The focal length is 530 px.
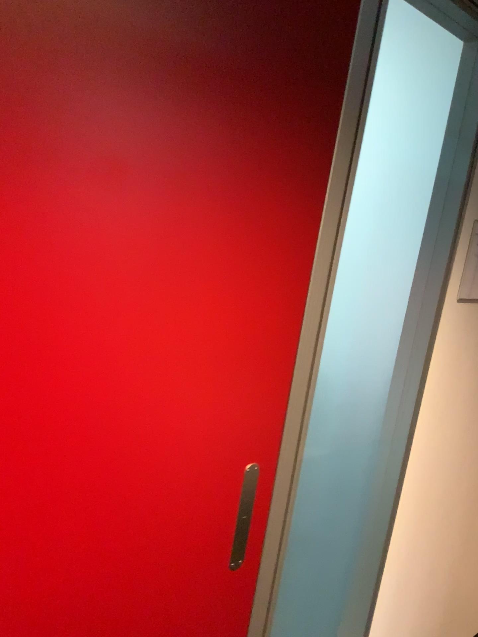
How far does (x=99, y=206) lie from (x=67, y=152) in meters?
0.08

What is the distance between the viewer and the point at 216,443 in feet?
3.23

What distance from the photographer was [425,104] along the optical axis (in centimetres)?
133

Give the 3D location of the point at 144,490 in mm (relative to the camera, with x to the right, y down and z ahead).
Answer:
(-160, 305, 900)

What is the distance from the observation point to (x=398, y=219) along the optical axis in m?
1.36

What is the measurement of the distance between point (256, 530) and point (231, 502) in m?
0.12

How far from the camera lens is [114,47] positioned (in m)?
0.70

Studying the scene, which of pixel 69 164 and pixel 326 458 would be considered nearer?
pixel 69 164

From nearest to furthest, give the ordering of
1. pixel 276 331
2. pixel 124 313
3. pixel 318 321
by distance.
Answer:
1. pixel 124 313
2. pixel 276 331
3. pixel 318 321

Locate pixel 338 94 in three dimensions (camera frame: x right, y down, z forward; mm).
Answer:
(186, -401, 976)

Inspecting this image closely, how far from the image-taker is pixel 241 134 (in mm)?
857

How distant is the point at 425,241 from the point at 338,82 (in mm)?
584

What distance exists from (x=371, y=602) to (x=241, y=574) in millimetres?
629

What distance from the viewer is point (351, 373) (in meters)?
1.37

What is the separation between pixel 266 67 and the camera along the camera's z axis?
858mm

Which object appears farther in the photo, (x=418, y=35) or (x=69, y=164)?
(x=418, y=35)

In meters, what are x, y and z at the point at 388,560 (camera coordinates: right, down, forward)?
(0.43, 0.72, 1.52)

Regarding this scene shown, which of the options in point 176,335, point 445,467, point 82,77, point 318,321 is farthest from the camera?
point 445,467

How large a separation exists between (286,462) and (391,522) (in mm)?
577

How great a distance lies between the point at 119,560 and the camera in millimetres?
900

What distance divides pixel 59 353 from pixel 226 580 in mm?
653

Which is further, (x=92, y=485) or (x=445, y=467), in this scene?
(x=445, y=467)

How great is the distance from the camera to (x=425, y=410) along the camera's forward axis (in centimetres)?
149
